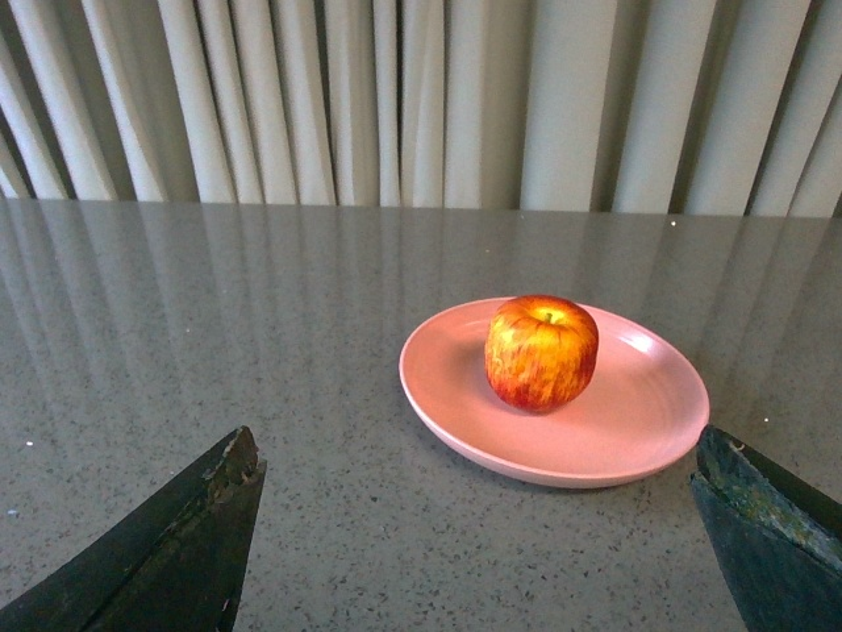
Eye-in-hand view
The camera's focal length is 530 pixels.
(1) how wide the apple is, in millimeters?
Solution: 67mm
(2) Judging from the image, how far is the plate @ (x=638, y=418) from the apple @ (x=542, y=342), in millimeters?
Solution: 89mm
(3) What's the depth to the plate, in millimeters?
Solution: 333mm
